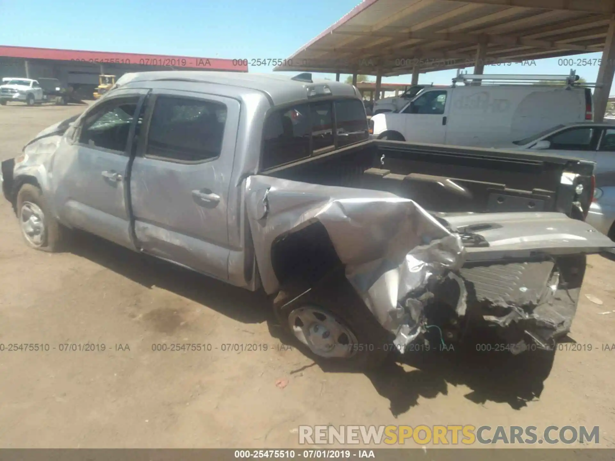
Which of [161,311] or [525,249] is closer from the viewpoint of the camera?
[525,249]

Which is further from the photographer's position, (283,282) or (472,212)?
(472,212)

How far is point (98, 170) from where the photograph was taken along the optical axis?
3.96 metres

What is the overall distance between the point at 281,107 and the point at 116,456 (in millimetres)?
2563

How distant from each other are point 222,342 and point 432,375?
1.64 metres

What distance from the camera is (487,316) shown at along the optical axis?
2.60 meters

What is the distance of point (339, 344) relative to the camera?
3.13 metres

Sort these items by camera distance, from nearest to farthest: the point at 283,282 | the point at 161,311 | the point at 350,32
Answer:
the point at 283,282 → the point at 161,311 → the point at 350,32

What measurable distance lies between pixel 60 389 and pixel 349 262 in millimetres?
2126

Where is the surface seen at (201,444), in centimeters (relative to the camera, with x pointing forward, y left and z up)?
(254, 62, -126)

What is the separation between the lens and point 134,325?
12.0 ft

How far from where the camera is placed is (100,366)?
124 inches

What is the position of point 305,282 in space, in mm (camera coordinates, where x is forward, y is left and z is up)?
(3223, 16, -389)

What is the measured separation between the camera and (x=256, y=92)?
10.7ft

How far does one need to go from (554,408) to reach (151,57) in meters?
47.0

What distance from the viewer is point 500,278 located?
282cm

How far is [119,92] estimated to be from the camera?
3979mm

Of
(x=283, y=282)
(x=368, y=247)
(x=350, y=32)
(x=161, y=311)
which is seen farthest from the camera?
(x=350, y=32)

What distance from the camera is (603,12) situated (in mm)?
9984

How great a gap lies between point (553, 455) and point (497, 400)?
18.6 inches

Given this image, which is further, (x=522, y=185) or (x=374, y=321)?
(x=522, y=185)

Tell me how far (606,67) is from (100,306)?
1289cm

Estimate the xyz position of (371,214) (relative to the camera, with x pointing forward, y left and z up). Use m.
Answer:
(2.53, -0.38, 0.09)
